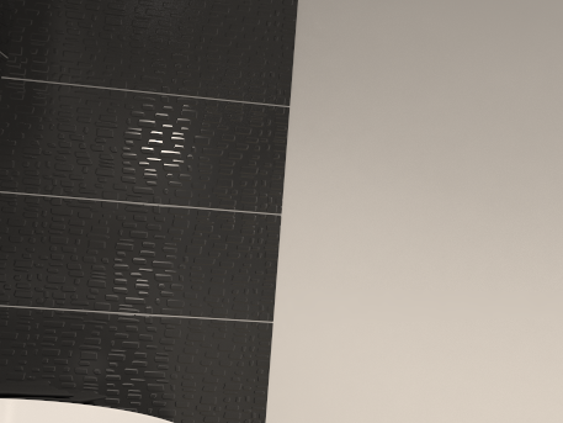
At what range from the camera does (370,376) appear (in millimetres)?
2875

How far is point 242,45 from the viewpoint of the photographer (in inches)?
111

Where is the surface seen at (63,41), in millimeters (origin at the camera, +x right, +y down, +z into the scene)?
(-539, -420, 2744)

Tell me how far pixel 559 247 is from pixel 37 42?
148 cm

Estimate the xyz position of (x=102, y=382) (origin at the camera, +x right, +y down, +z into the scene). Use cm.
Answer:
(-45, 43, 275)

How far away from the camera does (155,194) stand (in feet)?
9.12

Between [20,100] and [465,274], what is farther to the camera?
[465,274]

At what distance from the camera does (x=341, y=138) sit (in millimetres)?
2866

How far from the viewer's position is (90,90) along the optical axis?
2755mm

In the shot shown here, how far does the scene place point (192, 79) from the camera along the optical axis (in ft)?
9.18

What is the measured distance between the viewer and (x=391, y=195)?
289cm

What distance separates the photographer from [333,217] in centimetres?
286

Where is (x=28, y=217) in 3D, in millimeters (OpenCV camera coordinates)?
(-625, 16, 2728)

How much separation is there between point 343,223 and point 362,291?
0.61 feet

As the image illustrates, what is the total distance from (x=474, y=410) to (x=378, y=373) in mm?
291

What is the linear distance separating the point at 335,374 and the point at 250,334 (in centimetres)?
25

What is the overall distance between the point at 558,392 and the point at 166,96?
1.33 metres

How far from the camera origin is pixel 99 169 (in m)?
2.76

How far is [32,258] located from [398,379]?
999 millimetres
